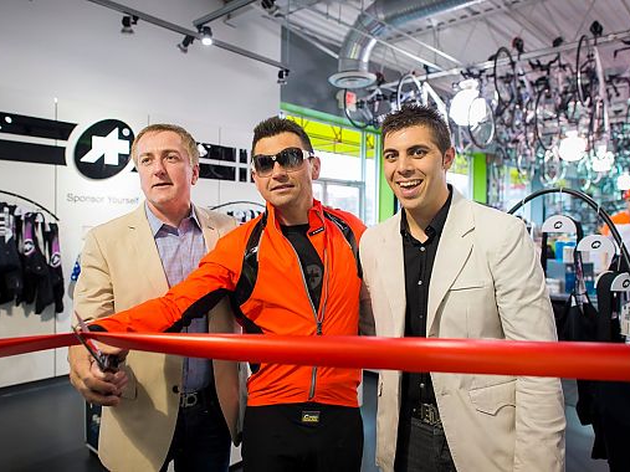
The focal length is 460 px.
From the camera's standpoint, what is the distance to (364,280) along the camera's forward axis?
5.69ft

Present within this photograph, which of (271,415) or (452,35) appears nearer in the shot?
(271,415)

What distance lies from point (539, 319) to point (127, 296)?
4.55 ft

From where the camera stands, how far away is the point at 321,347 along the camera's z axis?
3.21 feet

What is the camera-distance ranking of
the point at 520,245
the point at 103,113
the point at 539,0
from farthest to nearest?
the point at 539,0 > the point at 103,113 > the point at 520,245

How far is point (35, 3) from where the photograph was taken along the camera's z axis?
16.2 feet

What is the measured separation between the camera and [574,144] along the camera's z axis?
18.8 ft

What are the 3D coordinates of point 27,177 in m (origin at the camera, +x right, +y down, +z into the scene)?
(-3.11, -0.64, 4.82)

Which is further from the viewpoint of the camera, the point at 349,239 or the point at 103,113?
the point at 103,113

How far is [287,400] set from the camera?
152cm

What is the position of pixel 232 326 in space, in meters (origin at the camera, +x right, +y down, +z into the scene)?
(-0.33, 0.36, 1.80)

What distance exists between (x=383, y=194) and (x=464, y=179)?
19.8 ft

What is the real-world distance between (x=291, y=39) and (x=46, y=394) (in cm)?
702

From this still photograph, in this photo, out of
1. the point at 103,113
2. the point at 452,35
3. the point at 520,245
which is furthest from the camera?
the point at 452,35

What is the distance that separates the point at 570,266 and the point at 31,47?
6.02 meters

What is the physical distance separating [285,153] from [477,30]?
28.6 feet

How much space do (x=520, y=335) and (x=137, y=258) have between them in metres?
1.34

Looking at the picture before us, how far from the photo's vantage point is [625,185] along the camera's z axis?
10938 mm

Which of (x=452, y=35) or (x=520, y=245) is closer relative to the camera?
(x=520, y=245)

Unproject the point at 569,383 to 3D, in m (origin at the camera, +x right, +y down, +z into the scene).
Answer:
(2.49, 1.45, 4.67)

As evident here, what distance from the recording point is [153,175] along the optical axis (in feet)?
5.74

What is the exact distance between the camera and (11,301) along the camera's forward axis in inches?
185

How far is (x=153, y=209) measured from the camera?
1848 mm
